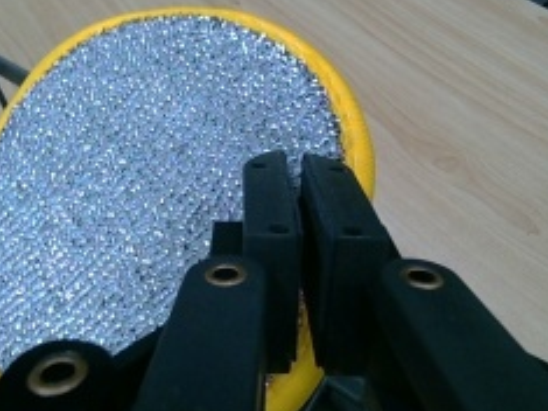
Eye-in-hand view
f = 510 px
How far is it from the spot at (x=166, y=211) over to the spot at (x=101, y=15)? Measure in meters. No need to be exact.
about 0.31 meters
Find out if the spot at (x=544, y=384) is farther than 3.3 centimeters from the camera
yes
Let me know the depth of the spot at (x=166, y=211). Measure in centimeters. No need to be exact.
about 12 centimeters
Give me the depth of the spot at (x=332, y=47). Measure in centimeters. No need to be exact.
about 35 centimeters
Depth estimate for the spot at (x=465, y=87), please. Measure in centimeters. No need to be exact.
about 33 centimeters
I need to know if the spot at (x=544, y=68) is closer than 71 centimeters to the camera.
yes
